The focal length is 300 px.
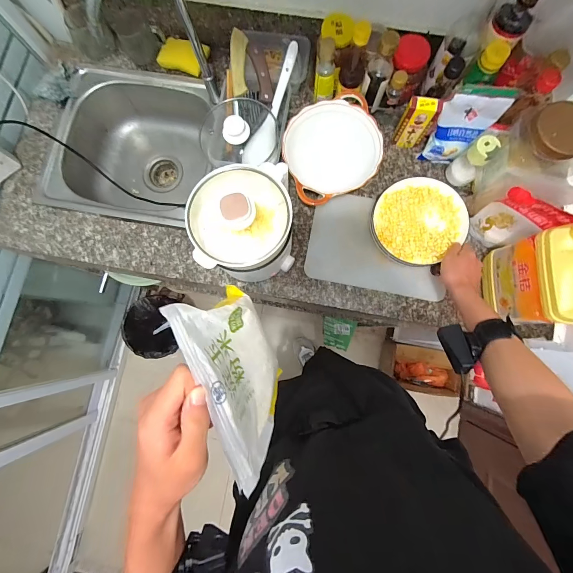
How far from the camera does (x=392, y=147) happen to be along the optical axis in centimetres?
66.8

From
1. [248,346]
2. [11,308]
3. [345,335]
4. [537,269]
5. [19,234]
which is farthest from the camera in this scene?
[345,335]

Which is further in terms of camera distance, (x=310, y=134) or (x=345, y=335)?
(x=345, y=335)

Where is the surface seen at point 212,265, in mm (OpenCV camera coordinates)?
(-116, -33, 462)

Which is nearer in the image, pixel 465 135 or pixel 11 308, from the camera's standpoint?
pixel 465 135

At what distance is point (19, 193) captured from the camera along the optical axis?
684 mm

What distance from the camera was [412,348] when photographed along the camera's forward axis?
1253 millimetres

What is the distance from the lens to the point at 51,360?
4.673ft

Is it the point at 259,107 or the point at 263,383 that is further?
the point at 259,107

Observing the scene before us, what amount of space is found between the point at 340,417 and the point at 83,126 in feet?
2.914

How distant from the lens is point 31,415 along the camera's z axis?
1.463 m

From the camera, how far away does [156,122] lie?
2.691 feet

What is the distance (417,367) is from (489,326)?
92.1 centimetres

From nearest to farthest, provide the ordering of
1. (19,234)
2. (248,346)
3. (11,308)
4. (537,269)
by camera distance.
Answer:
1. (248,346)
2. (537,269)
3. (19,234)
4. (11,308)

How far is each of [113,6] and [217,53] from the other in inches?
9.22

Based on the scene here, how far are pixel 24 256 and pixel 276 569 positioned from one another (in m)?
0.936

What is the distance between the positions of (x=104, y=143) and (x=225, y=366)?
0.827 metres

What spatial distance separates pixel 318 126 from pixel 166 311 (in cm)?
54.7

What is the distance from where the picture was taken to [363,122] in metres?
0.593

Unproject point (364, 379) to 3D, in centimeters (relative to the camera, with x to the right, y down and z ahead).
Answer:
(12.2, 14.4, 46.1)

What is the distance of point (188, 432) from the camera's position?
21.8 cm

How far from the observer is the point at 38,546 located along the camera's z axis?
4.698ft

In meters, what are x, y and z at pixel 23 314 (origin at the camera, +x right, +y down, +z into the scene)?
(-1.149, 0.123, 1.291)
